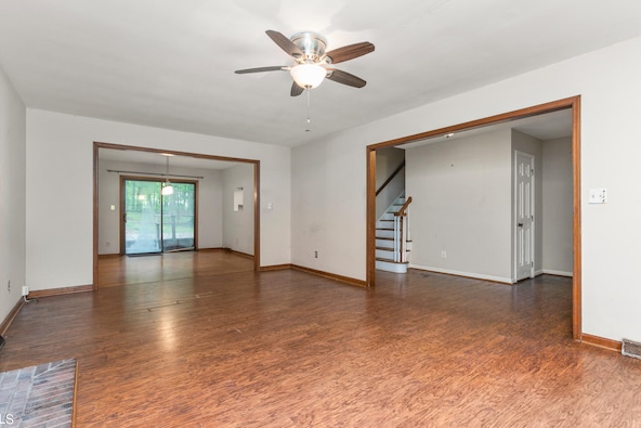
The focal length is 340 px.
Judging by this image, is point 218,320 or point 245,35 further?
point 218,320

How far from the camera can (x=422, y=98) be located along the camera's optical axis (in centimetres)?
381

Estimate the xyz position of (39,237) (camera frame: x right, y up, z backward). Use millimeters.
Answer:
(-3659, -308, -4426)

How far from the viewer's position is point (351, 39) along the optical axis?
2.49 meters

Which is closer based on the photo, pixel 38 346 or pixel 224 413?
pixel 224 413

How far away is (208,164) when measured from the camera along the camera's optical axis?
884 cm

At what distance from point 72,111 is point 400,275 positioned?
540cm

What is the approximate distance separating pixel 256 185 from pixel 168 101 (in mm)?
2587

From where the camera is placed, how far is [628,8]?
212 centimetres

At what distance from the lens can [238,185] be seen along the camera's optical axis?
8.97 meters

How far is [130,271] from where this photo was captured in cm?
637

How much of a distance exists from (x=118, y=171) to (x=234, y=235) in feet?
10.8

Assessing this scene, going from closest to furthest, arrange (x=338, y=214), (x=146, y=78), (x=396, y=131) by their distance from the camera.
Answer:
(x=146, y=78)
(x=396, y=131)
(x=338, y=214)

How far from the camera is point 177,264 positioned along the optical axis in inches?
281

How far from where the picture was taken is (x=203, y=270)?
21.3 ft

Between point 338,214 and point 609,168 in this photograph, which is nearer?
point 609,168

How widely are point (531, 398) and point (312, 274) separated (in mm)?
4244

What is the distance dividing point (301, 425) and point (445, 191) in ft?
16.7

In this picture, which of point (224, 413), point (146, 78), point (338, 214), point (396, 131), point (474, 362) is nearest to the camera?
point (224, 413)

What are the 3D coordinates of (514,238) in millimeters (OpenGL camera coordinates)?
(3022, -385, -5182)

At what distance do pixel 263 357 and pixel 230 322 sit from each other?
932 mm

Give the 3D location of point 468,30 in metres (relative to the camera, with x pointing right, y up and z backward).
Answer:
(1.07, 1.33, -2.40)

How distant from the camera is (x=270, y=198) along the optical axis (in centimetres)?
648
